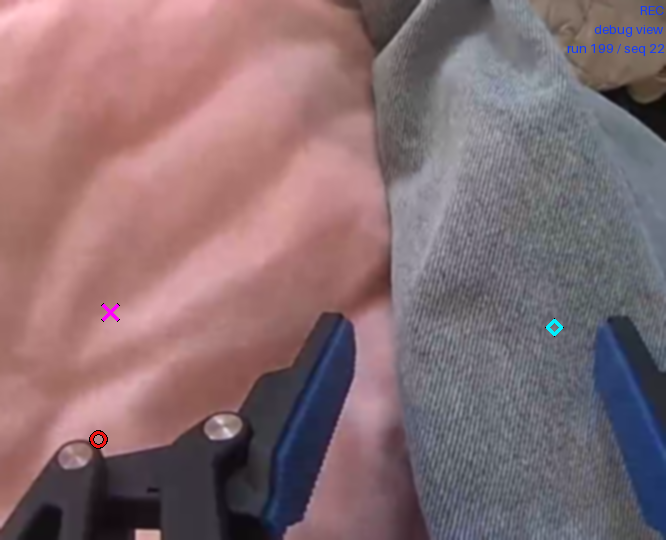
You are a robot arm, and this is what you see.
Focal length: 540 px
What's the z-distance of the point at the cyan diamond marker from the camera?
12 cm.
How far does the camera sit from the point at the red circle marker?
11 cm.
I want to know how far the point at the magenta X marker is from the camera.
12 cm.
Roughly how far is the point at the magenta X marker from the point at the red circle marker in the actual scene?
3 cm.
